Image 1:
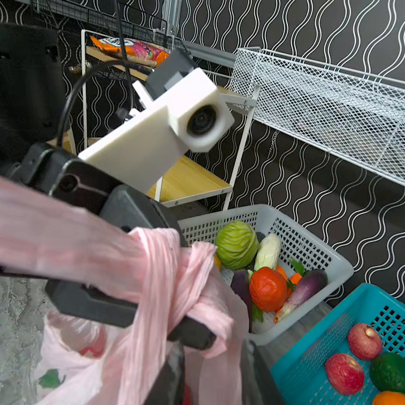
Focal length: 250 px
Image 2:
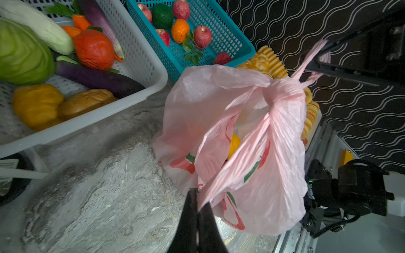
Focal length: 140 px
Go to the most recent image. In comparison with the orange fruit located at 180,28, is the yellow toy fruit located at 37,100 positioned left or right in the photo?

Left.

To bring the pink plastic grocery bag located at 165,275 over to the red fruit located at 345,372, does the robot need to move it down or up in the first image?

Down.

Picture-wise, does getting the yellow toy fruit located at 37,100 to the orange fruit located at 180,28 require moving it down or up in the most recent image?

Up.

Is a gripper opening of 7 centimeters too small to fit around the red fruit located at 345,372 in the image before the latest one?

No.

